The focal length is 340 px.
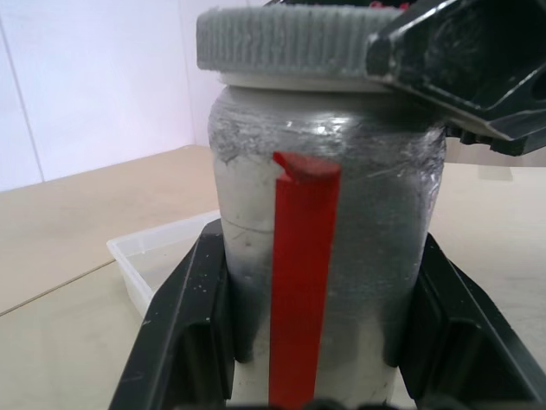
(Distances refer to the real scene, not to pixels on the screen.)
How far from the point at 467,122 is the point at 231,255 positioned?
0.047m

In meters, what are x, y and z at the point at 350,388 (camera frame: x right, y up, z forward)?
(0.016, -0.039, 0.071)

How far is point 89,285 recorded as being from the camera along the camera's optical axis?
0.881ft

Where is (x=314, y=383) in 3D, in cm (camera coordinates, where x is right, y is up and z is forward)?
(0.8, -3.6, 6.9)

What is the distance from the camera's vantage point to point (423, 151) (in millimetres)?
56

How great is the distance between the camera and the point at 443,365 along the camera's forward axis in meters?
0.061

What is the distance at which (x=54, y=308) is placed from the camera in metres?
0.240

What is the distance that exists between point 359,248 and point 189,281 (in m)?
0.032

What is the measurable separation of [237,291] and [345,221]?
0.027 m

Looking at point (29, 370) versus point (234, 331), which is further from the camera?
point (29, 370)

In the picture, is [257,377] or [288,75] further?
[257,377]

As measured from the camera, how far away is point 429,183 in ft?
0.195

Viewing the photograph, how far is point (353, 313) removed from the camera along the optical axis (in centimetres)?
6.2

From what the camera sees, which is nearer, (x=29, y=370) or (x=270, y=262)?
(x=270, y=262)

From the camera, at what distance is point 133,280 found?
0.207 meters

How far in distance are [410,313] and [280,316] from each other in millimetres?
27

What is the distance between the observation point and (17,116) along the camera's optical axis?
21.58 inches
